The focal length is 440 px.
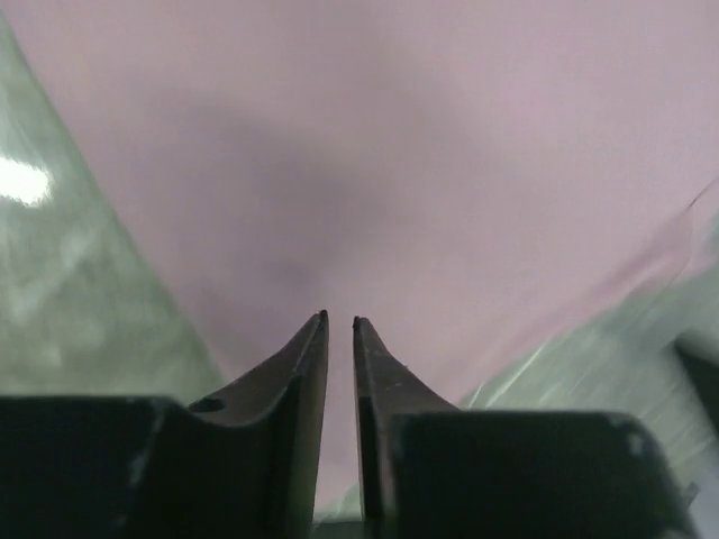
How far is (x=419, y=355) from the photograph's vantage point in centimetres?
27.7

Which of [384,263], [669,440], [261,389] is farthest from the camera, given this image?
[669,440]

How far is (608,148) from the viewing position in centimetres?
27.6

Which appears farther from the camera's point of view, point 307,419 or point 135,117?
point 135,117

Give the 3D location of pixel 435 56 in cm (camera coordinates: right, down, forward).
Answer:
(3.6, -10.0, 20.2)

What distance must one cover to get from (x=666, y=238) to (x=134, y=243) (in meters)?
0.375

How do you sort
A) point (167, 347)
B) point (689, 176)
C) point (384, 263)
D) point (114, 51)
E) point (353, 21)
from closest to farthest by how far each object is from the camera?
point (114, 51), point (353, 21), point (167, 347), point (384, 263), point (689, 176)

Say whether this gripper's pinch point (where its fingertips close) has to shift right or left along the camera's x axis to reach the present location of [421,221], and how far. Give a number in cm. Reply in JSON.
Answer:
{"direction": "right", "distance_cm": 4.0}

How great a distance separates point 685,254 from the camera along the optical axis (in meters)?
0.367

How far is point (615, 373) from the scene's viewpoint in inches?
15.61

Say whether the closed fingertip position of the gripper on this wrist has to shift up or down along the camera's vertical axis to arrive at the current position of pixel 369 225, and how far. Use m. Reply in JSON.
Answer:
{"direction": "up", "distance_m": 0.042}

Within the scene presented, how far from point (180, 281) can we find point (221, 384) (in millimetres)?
62

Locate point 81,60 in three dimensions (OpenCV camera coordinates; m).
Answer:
(-0.095, -0.073, 0.149)

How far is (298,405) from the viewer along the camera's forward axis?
3.29 inches

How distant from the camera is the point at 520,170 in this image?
0.826ft

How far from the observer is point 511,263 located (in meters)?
0.280

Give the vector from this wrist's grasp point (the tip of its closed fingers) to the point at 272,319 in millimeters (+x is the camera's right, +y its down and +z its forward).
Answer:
(-37, 6, 72)

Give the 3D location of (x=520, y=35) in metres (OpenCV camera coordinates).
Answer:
(0.081, -0.118, 0.217)

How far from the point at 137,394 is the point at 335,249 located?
117mm

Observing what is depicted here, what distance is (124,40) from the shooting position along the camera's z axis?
151 mm

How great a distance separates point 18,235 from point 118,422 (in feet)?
0.556

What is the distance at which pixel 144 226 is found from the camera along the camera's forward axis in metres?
0.178

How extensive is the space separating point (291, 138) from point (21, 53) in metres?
0.095

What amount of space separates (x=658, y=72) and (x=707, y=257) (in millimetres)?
203

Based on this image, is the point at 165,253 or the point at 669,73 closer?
the point at 165,253

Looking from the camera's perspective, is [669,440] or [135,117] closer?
[135,117]

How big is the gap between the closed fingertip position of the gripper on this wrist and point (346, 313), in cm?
9.1
